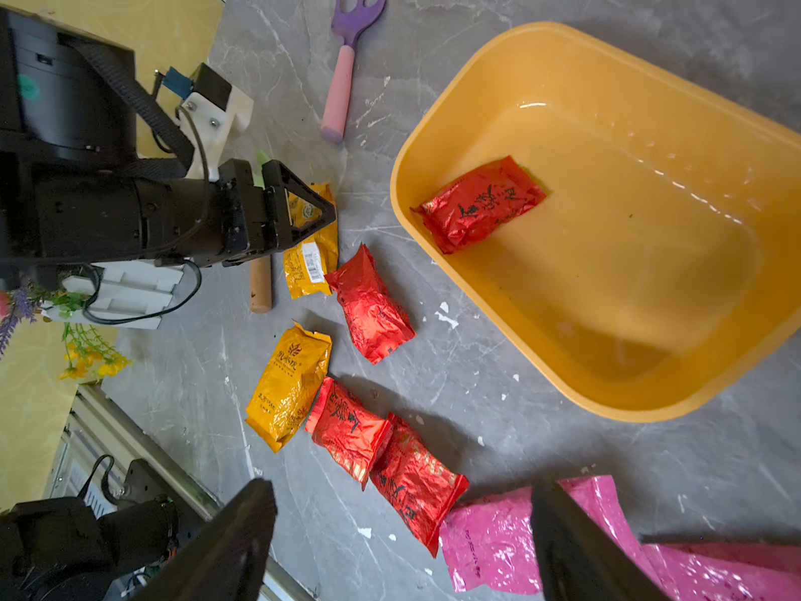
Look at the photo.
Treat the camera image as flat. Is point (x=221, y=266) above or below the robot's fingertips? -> Above.
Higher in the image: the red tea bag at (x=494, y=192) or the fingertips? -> The red tea bag at (x=494, y=192).
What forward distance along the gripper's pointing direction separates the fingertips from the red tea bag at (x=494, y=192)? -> ~20.7 cm.
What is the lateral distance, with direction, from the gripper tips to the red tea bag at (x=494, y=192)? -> 7.3 cm to the right.
